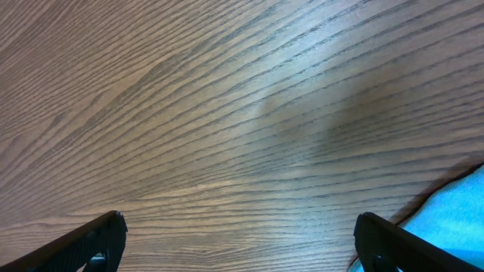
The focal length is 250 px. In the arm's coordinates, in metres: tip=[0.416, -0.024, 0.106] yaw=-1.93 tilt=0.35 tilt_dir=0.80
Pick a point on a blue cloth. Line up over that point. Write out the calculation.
Blue cloth: pixel (457, 215)
Spot straight below the gripper: (285, 140)
Error right in the picture ≈ 0.120 m
Error up in the picture ≈ -0.038 m
Picture right, in the arm's axes = (cos(yaw), sin(yaw)) = (cos(-1.93), sin(-1.93)) = (-0.352, -0.936)
Picture up, in the arm's axes = (-sin(yaw), cos(yaw)) = (0.936, -0.352)
Move = error right × picture right + error up × picture up = 0.120 × (-0.352, -0.936) + (-0.038) × (0.936, -0.352) = (-0.078, -0.099) m
Target = tip + move = (0.416, -0.024) + (-0.078, -0.099) = (0.338, -0.123) m
Length of the move = √((-0.078)² + (-0.099)²) = 0.126 m
Lined up to begin with (within 0.02 m)? 0.126 ≥ 0.02, so no
